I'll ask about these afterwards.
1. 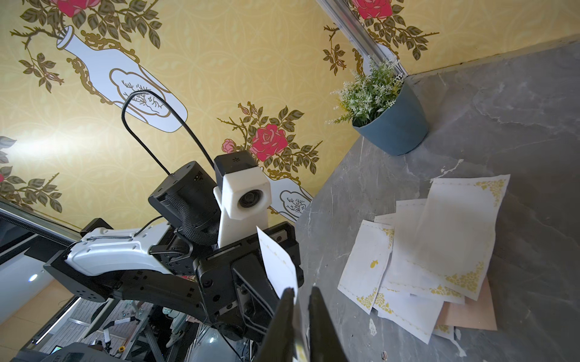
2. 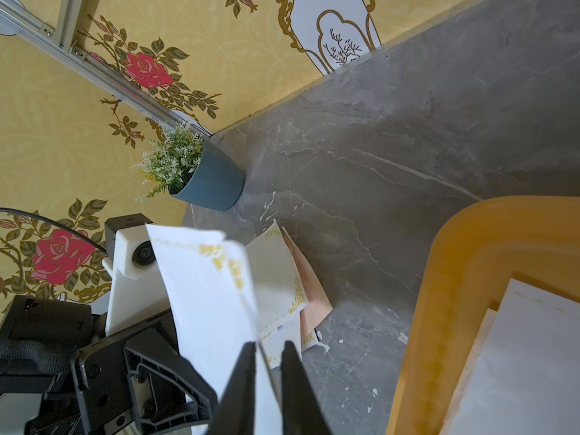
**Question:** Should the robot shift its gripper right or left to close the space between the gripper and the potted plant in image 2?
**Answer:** left

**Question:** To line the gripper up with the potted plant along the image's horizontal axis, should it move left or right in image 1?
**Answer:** right

